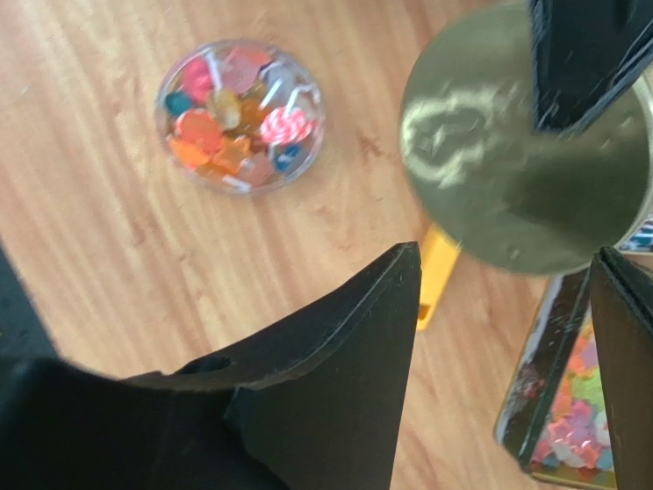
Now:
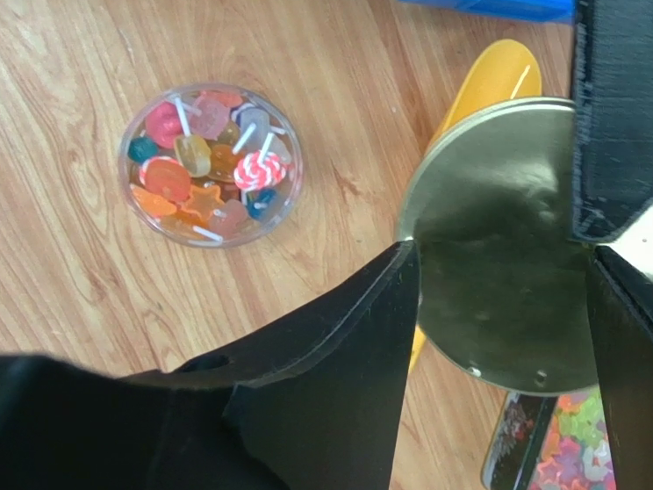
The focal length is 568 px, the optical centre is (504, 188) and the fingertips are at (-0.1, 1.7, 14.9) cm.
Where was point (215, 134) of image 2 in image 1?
[244, 89]
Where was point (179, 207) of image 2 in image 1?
[211, 158]
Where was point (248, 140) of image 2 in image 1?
[275, 95]
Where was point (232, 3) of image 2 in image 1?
out of view
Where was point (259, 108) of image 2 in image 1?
[285, 66]
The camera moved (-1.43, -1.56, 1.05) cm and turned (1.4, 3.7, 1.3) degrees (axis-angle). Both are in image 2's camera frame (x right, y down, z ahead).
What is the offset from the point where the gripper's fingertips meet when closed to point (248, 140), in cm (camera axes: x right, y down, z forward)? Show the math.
In image 1: (275, 95)
Lens distortion: small
Corrected for the turn = (275, 95) rotated by (-1.4, -3.7, -1.3) degrees = (230, 112)
Parallax in y = 112 - 140 = -28 px
Pixels from centre = 112 - 188 = -76 px
Depth = (focal length * move down - pixels from centre * move ahead) / parallax = (568 * (-1.56) - (-76) * 1.05) / (-28) = (-886.08 - (-79.8)) / (-28) = -806.28 / (-28) = 28.8 cm
Right of the camera = (x - centre x) * depth / focal length = (248 - 504) * 28.8 / 568 = -13.0 cm
Down from the camera = (y - centre y) * depth / focal length = (140 - 188) * 28.8 / 568 = -2.4 cm
From the fingertips = (right, down, depth) - fingertips = (-13.0, -2.4, 28.8) - (-0.1, 1.7, 14.9) = (-12.9, -4.1, 13.9) cm
Would the fingertips close on that exact spot? no
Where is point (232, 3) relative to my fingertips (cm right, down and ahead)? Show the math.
In image 1: out of view, so can't triangulate
Depth ~ 32.8 cm
Right of the camera ~ -15.9 cm
Down from the camera ~ -10.8 cm
From the fingertips = (right, down, depth) - fingertips = (-15.9, -10.8, 32.8) - (-0.1, 1.7, 14.9) = (-15.8, -12.5, 17.9) cm
Would the fingertips close on that exact spot? no
